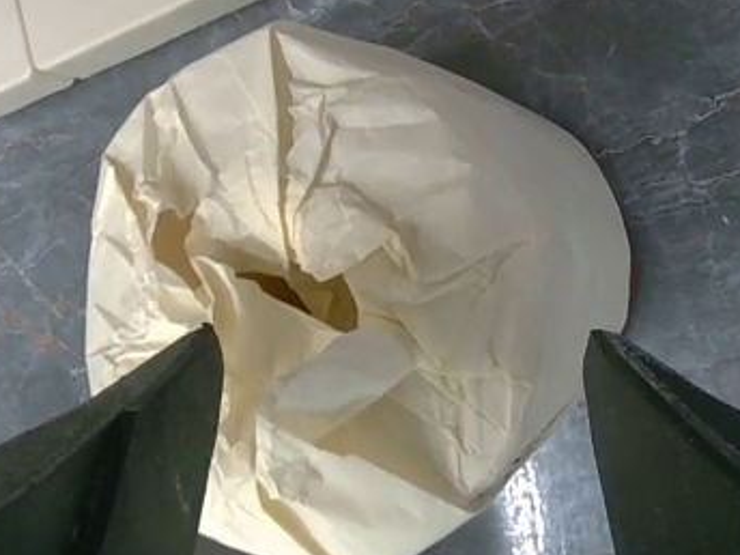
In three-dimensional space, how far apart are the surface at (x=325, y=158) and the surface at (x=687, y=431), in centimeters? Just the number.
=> 9.3
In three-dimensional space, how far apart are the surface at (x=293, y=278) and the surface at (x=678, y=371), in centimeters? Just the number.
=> 13.8
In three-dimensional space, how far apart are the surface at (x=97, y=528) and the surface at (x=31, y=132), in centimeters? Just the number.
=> 29.7
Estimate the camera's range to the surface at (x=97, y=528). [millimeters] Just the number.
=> 94
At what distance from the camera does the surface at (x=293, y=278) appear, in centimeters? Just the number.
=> 17.1
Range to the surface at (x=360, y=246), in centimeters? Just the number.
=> 16.1
